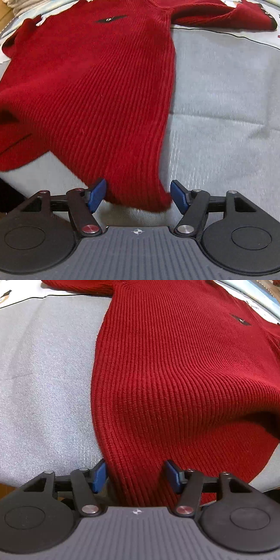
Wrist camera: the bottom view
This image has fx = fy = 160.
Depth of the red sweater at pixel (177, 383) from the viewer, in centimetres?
That's 14.6 cm.
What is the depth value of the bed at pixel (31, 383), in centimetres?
Depth: 15.0 cm.
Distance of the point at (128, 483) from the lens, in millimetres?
I'd estimate 130 mm.
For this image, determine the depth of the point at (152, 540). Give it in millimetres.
About 42 mm.
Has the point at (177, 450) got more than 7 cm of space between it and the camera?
yes
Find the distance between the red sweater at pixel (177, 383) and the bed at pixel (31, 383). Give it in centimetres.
approx 16.0 cm
